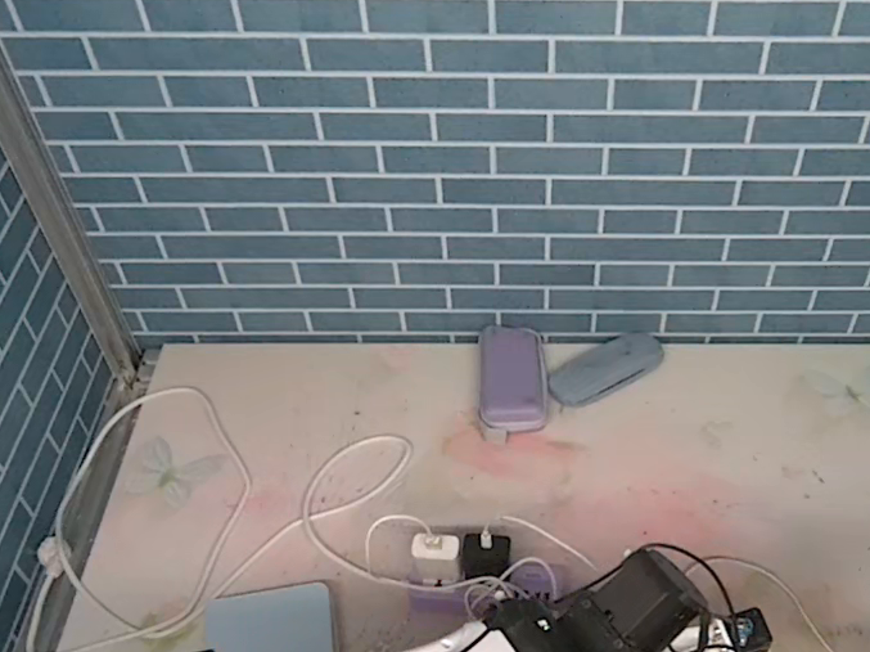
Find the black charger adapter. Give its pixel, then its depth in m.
(479, 562), 0.950 m
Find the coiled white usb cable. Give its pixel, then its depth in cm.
(429, 536), 92.3 cm
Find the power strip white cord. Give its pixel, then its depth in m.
(224, 571), 1.017 m
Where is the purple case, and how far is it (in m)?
(513, 382), 1.176 m
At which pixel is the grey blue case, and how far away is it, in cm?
(620, 363), 119.8 cm
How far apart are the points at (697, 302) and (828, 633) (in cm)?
44.8
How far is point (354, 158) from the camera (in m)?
1.05
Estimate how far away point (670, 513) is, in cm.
108.6
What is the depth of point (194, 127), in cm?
101.4
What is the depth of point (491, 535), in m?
0.94
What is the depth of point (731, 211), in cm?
110.6
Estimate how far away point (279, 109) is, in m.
1.01
